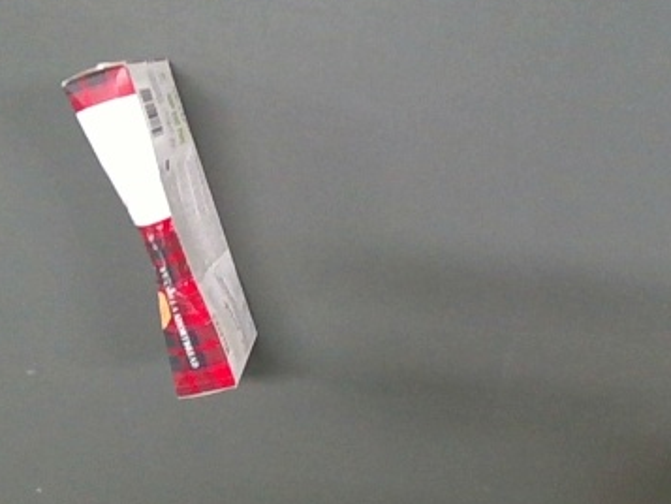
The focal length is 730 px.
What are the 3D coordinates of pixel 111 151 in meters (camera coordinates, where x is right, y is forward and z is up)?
(-0.132, 0.443, 0.059)

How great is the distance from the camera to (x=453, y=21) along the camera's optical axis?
503 mm

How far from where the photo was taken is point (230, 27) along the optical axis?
1.688ft

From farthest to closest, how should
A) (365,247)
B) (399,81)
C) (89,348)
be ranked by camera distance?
(89,348), (365,247), (399,81)

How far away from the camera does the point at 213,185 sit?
54.5 centimetres

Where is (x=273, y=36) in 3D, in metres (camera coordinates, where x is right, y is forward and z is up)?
(-0.042, 0.514, 0.146)

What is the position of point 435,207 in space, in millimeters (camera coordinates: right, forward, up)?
(74, 537, 32)

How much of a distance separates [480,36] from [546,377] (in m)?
0.261

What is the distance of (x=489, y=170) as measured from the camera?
1.731 ft

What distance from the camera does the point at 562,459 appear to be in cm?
58.5

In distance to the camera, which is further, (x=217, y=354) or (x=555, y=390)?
(x=555, y=390)

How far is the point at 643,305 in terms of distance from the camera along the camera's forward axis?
0.546 meters

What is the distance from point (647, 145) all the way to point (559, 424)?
0.744 feet

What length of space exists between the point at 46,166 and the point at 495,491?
0.439 metres

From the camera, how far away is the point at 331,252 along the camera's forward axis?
1.811 feet

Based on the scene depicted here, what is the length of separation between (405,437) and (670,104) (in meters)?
0.320

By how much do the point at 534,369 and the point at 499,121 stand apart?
0.195m

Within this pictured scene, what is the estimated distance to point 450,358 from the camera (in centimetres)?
56.8

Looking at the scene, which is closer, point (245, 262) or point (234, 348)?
point (234, 348)

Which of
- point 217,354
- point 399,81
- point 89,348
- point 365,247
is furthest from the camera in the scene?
point 89,348

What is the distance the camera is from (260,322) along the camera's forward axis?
1.873 ft

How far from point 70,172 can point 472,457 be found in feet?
1.267

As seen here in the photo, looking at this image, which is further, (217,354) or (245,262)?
(245,262)
